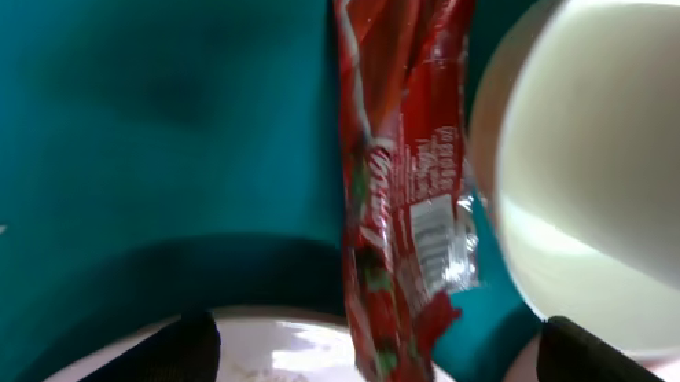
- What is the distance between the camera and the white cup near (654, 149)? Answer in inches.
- 3.1 in.
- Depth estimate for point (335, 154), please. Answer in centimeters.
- 14.2 cm.
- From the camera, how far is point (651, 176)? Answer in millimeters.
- 80 mm.
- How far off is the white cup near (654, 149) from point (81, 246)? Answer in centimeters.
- 15.6 cm.
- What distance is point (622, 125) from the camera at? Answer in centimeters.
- 8.7 cm.
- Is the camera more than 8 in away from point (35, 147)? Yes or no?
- No.
